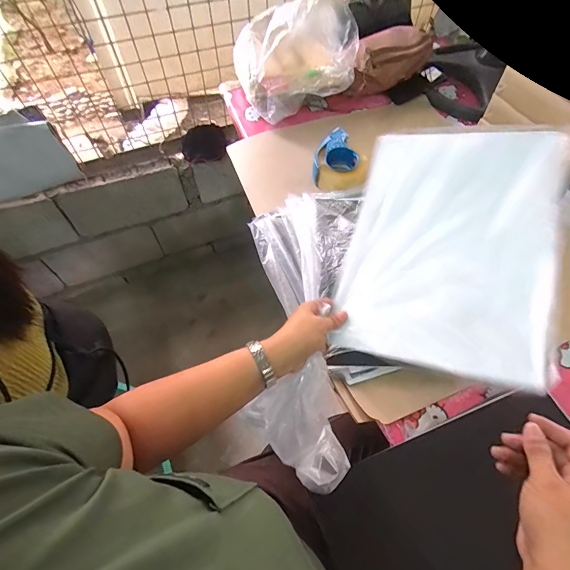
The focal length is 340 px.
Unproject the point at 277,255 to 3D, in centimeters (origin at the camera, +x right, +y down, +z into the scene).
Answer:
(-1.4, -5.9, 67.7)

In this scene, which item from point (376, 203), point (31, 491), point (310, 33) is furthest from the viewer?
point (310, 33)

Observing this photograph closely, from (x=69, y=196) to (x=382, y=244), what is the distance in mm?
1048

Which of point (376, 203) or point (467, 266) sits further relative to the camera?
point (376, 203)

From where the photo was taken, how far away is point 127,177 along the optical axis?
1134 millimetres

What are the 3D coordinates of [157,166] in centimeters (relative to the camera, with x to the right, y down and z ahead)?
(-44.0, -41.0, 117.5)

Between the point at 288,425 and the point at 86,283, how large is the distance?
1221 mm

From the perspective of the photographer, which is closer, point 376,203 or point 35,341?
point 35,341

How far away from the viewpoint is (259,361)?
0.419 meters

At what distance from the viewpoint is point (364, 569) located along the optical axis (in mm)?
461

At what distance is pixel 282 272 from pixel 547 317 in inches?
16.38

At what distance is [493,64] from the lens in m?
0.963

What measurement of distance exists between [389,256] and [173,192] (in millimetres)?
958

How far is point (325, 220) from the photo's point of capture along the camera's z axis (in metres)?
0.666

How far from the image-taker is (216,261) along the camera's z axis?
5.094ft

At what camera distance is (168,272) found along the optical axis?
1497 millimetres

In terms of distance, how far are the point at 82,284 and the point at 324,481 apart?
127.4cm

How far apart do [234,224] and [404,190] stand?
101.1 centimetres

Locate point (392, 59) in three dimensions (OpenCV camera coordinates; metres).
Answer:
(0.287, -0.601, 0.907)

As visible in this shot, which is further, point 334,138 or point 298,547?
point 334,138

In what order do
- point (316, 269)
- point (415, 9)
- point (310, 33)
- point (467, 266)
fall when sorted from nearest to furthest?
point (467, 266), point (316, 269), point (310, 33), point (415, 9)

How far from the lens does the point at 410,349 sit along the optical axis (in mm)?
449

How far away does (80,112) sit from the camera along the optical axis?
2.195 meters
